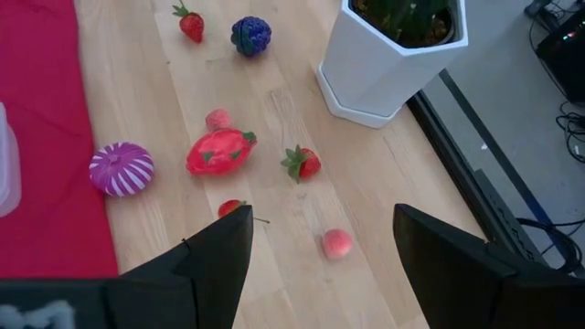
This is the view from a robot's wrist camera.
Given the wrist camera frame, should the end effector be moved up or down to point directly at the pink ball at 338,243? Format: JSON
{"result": "down"}

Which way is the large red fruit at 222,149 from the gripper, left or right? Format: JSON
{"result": "left"}

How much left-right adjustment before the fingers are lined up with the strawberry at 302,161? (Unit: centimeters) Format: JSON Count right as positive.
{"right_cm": -0.2}

